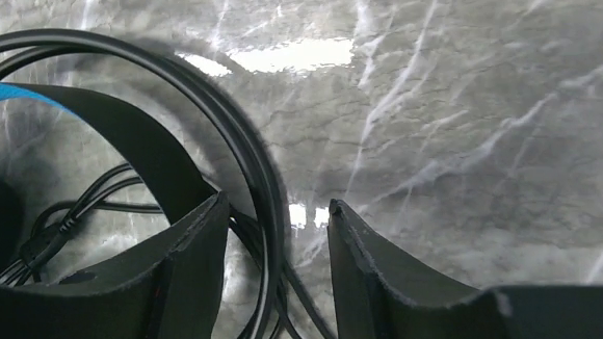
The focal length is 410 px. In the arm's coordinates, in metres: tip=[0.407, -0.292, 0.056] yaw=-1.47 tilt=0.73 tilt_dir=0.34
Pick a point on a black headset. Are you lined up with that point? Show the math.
Black headset: at (120, 125)
Spot straight below the gripper: (300, 181)
Gap right in the image ≈ -0.068 m
Gap up in the image ≈ 0.028 m
Image right, in the arm's axes = (cos(yaw), sin(yaw)) = (cos(-1.47), sin(-1.47)) = (0.101, -0.995)
Image up, in the arm's axes = (-sin(yaw), cos(yaw)) = (0.995, 0.101)
Move = gap right × image right + gap up × image up = -0.068 × (0.101, -0.995) + 0.028 × (0.995, 0.101) = (0.021, 0.070) m
Target = tip + move = (0.407, -0.292) + (0.021, 0.070) = (0.428, -0.222) m
Distance to move = √(0.021² + 0.070²) = 0.073 m
Lined up (within 0.02 m)? 0.073 ≥ 0.02, so no
